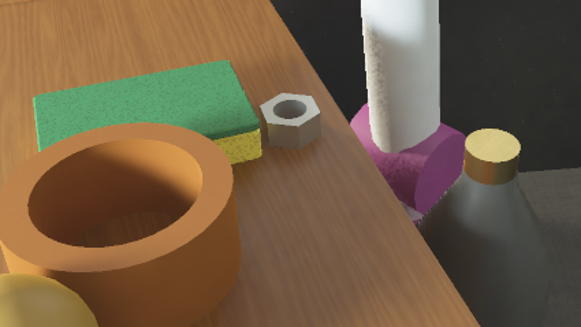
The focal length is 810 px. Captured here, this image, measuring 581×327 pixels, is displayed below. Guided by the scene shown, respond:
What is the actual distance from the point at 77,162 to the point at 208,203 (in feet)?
0.260

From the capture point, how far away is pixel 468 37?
115.1cm

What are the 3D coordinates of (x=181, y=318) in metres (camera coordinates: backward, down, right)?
(-0.376, 0.068, -0.047)

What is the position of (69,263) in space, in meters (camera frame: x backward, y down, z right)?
(-0.350, 0.040, -0.089)

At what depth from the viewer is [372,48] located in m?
0.677

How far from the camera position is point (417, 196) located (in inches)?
28.99

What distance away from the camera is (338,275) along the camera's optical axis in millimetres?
400

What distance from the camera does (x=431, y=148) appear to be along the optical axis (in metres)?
0.724

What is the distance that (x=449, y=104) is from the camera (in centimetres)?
122.4

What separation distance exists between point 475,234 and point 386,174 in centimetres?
31.3

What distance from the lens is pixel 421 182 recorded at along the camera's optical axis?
2.398ft

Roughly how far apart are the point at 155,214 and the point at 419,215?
0.398 metres

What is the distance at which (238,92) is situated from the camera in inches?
19.06
